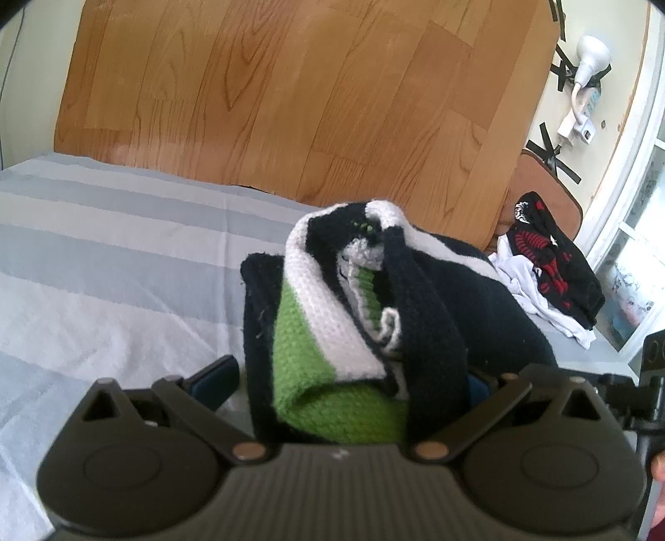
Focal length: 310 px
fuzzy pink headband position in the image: Not in the image
farther from viewpoint the spot at pixel <279, 100> vs the spot at pixel <214, 379>: The spot at pixel <279, 100>
distance camera to the knit garment at <332, 333>: 11 centimeters
direct distance the spot at pixel <564, 68>–the spot at pixel <232, 283>: 68 centimeters
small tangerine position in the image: Not found
the striped bed at <104, 271> z distance from camera: 17 centimeters
